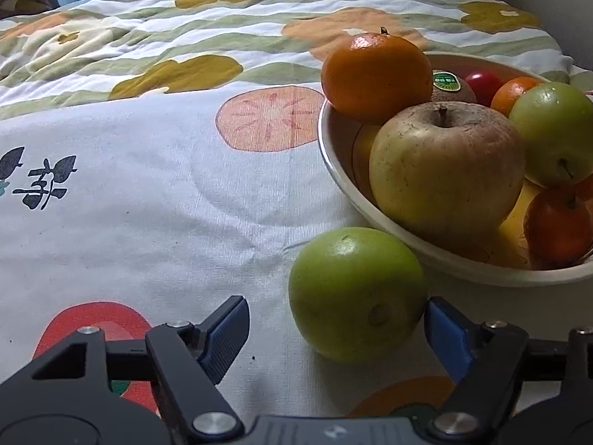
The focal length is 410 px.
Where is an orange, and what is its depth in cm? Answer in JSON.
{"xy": [376, 75], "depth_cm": 19.5}
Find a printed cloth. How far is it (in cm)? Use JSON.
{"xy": [135, 199], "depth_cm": 22.4}
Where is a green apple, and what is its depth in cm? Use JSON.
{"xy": [556, 133], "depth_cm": 17.4}
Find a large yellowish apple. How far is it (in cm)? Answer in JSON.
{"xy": [446, 171], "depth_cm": 15.8}
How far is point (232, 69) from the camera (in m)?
0.665
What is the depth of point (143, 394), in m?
0.134
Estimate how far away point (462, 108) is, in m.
0.179
